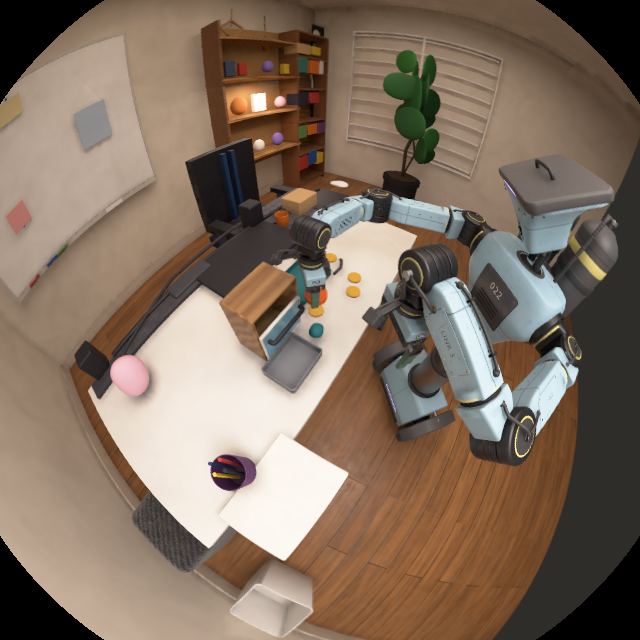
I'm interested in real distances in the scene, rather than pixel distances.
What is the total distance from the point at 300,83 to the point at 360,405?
3823 mm

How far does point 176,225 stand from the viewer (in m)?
2.013

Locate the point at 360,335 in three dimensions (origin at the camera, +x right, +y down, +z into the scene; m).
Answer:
(0.135, 0.052, 0.769)

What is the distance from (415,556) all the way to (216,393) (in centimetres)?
150.7

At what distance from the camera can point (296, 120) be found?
2138 millimetres

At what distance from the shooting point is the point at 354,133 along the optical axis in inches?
105.18

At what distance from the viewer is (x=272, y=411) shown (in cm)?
62.1

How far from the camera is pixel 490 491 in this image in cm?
97.7

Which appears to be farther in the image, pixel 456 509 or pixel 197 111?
pixel 197 111

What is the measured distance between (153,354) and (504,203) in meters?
3.869

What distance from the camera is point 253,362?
2.313ft

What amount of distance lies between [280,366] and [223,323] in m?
0.273

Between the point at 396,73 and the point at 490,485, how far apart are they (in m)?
3.238

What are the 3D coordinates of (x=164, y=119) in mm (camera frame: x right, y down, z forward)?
(-1389, -1791, 1182)

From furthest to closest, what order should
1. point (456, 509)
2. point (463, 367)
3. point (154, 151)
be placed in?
point (154, 151) > point (456, 509) > point (463, 367)

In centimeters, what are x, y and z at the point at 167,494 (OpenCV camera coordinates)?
(-44.9, 51.4, 44.2)

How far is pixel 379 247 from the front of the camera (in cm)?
103.9

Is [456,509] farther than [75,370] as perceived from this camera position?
No

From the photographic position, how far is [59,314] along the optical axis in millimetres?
1132

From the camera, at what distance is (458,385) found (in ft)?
0.922

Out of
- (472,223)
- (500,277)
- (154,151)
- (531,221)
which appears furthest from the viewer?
(154,151)

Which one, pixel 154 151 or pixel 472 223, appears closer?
pixel 472 223

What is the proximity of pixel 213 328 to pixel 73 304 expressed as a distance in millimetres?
1935
